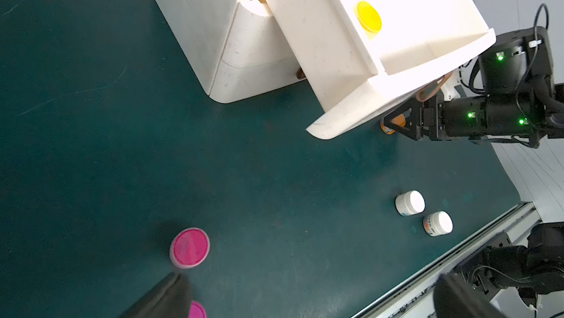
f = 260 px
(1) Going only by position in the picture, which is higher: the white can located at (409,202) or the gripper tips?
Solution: the white can located at (409,202)
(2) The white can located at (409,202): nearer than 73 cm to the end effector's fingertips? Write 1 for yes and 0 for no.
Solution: 1
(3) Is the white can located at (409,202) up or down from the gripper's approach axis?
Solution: down
